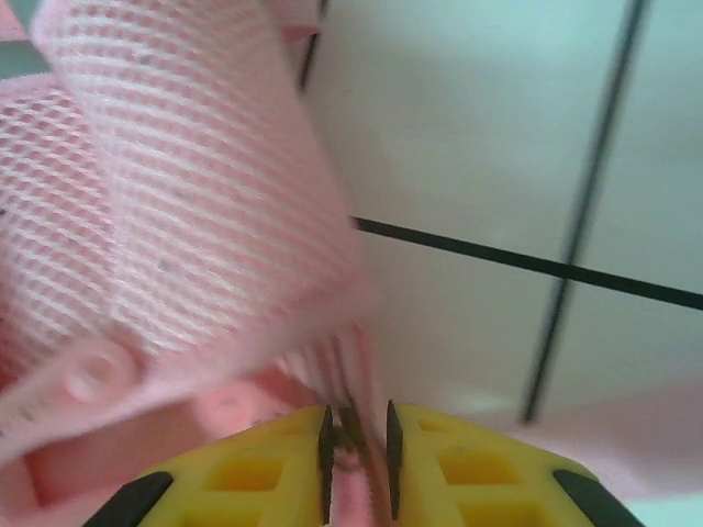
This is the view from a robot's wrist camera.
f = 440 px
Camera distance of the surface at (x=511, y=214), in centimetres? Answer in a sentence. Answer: Looking through the camera, the surface at (x=511, y=214) is about 12.7 cm away.
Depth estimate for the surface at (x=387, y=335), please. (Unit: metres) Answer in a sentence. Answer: Relative to the camera, the surface at (x=387, y=335) sits at a depth of 0.138 m.
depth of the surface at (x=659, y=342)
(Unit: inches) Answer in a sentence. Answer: The estimated depth of the surface at (x=659, y=342) from the camera is 4.4 in.
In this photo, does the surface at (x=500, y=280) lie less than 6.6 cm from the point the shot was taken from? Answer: No.
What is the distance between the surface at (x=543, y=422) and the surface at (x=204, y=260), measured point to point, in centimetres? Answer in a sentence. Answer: The actual distance between the surface at (x=543, y=422) and the surface at (x=204, y=260) is close to 10.1 cm.
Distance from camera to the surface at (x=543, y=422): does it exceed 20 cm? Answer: No.
